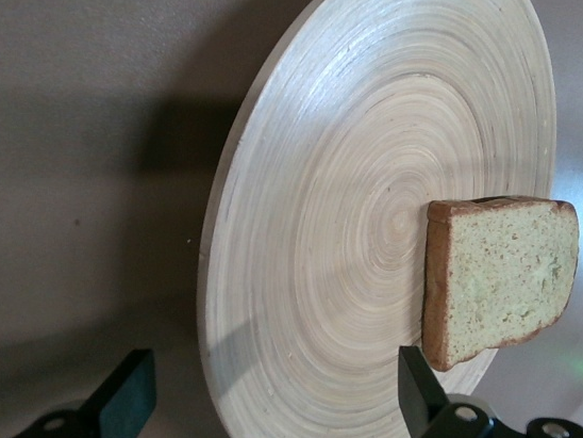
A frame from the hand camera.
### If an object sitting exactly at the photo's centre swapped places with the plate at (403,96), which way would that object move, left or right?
right

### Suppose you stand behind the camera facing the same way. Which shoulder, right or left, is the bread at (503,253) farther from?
left

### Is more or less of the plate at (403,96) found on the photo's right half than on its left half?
more

